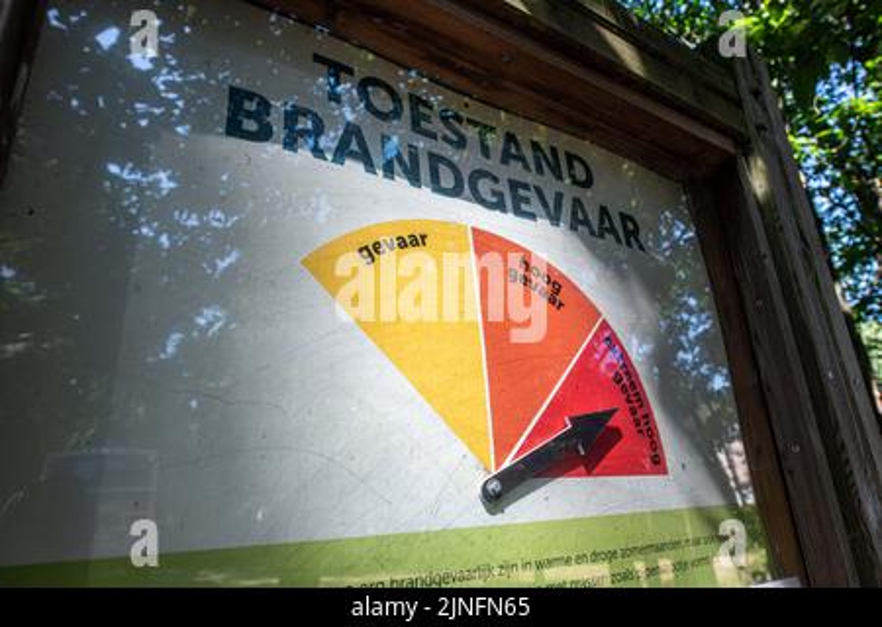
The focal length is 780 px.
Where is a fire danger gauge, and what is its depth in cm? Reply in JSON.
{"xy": [490, 357], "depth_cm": 87.7}
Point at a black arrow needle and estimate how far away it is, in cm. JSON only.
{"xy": [547, 453], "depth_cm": 87.1}
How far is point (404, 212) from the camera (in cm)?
87.8
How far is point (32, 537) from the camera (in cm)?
60.6
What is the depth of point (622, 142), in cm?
115.0
